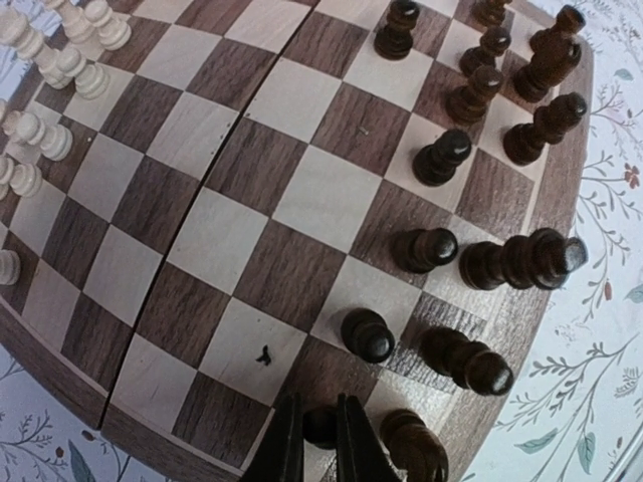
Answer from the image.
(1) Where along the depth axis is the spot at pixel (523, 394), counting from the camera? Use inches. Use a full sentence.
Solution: The range from the camera to the spot at pixel (523, 394) is 5.3 in.
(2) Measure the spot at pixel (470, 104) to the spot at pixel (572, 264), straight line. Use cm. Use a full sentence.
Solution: The distance separating the spot at pixel (470, 104) and the spot at pixel (572, 264) is roughly 7.5 cm.
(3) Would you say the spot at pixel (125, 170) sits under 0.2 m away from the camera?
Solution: yes
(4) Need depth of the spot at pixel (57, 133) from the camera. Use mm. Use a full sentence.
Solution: Relative to the camera, the spot at pixel (57, 133) sits at a depth of 114 mm.
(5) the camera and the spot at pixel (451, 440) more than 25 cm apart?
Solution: no
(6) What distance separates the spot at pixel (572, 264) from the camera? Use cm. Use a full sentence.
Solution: The camera is separated from the spot at pixel (572, 264) by 6.5 cm.
